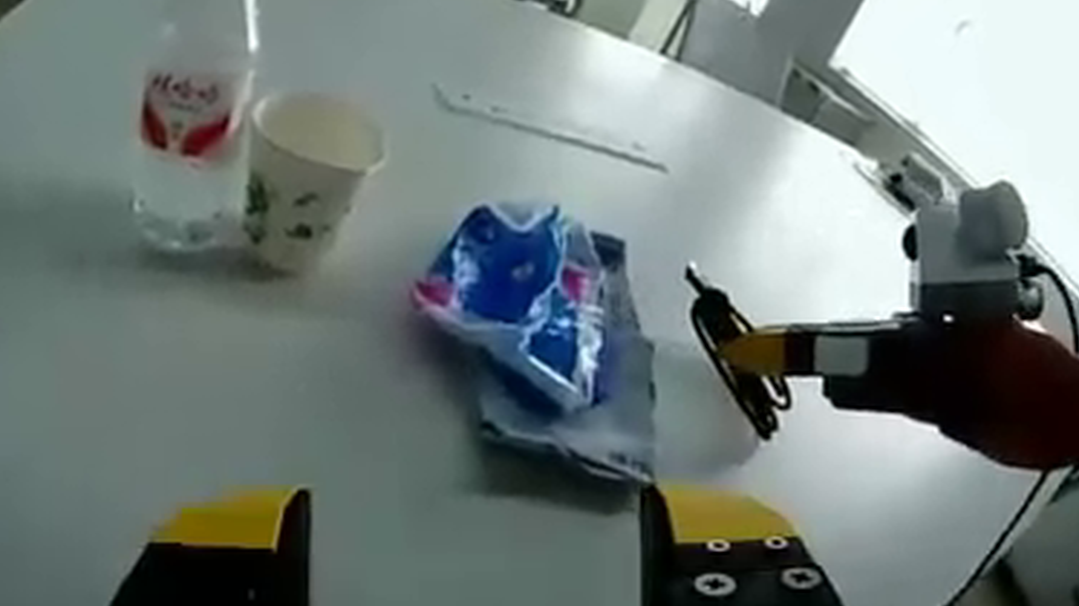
Suppose someone stood far beyond both objects, looking straight back toward the camera. Which would be nearer to them, the long pale strip or the blue packet @ (532,295)?
the long pale strip
With the origin at the long pale strip and x increasing to the right in the image, is the paper cup's x coordinate positive or negative?
negative
Name the side of the paper cup where the blue packet @ (532,295) is, right or left.
right
If the paper cup is ranked as less distant from the camera than the long pale strip, is that ranking correct or wrong?
correct
